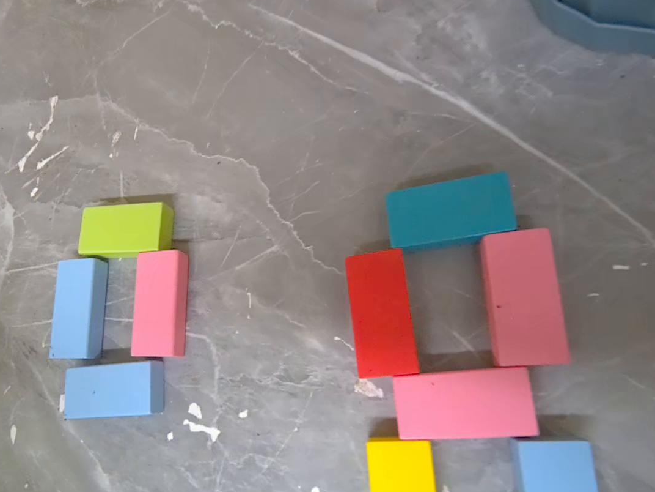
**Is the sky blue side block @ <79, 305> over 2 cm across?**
Yes

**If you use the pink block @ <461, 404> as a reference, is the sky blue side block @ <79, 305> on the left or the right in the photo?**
left

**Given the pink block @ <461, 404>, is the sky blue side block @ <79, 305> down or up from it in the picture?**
up

